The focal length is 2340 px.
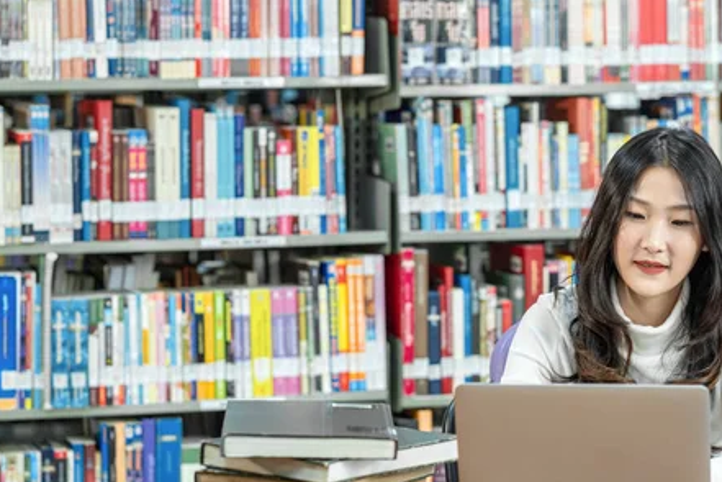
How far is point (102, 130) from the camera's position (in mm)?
5356

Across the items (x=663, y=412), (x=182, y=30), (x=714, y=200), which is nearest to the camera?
(x=663, y=412)

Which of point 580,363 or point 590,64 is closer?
point 580,363

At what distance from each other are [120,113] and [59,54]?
15.7 inches

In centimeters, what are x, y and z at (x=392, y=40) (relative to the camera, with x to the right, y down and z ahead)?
(7, -47, 552)

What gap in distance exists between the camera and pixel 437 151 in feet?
18.2

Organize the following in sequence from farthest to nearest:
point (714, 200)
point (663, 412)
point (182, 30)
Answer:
point (182, 30) → point (714, 200) → point (663, 412)

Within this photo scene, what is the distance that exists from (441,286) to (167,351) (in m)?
0.69

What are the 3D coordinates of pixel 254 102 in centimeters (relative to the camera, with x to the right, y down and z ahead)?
(-26, -34, 581)

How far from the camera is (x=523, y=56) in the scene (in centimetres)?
562

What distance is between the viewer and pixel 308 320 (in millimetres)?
5546

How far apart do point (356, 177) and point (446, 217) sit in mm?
354

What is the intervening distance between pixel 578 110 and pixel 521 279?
0.43 metres

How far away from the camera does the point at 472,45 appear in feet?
18.3

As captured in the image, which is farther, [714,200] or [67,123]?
[67,123]

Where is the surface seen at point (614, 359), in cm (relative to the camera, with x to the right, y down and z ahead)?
(39, 18, 361)

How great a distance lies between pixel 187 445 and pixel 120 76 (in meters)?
0.92

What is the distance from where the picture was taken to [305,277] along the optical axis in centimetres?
559

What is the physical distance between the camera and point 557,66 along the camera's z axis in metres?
5.64

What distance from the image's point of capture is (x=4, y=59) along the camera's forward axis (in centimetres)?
525

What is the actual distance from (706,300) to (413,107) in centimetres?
213

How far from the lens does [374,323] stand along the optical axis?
5569 millimetres

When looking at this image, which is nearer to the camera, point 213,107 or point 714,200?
point 714,200
